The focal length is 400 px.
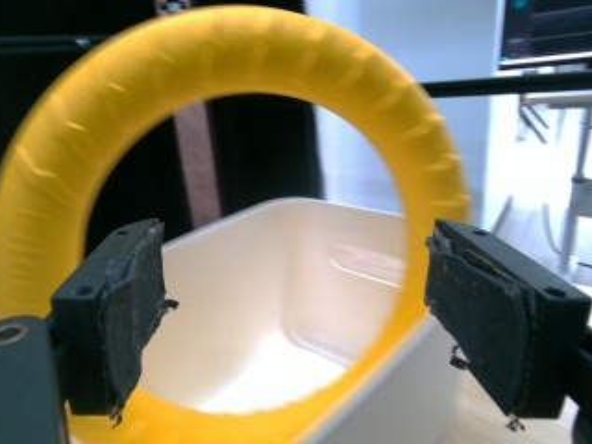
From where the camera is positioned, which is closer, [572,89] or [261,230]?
[261,230]

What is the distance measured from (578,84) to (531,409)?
1.02 meters

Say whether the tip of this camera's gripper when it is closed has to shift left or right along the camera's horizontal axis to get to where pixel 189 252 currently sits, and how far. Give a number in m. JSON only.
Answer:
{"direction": "left", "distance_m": 0.085}

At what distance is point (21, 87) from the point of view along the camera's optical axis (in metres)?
0.98

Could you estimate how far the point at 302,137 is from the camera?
5.492 feet

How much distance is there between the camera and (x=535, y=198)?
2.08m

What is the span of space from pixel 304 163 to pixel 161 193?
0.61 metres

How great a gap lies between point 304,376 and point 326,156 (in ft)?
5.04

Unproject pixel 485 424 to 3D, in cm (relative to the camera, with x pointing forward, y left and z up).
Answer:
(31.4, -14.1, -15.2)

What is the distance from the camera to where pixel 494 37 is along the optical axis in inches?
55.51

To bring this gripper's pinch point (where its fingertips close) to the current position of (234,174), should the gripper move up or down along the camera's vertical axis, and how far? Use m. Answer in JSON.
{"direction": "up", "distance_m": 0.187}

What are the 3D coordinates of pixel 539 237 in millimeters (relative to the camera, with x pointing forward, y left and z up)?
(1821, -1040, -68)

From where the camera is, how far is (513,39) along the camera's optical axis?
139.3cm

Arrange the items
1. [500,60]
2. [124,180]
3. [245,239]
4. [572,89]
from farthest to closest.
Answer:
[500,60] > [124,180] > [572,89] > [245,239]

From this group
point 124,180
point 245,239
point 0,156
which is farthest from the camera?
point 124,180

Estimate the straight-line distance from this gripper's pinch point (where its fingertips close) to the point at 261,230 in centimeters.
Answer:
26.9

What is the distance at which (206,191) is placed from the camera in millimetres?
1552

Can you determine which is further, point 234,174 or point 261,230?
point 234,174

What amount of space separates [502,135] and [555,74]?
2.769 ft

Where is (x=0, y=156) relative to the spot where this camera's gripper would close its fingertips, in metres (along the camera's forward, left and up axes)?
(0.862, 0.766, 0.177)

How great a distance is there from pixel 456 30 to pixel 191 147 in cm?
102.3

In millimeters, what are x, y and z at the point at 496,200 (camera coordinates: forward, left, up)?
(1806, -856, 91)

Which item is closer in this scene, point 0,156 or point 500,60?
point 0,156

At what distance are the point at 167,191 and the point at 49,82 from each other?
53.5 centimetres

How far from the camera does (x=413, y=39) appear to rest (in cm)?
150.2

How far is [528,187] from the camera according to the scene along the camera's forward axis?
210.8 cm

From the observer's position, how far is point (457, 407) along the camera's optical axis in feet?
1.07
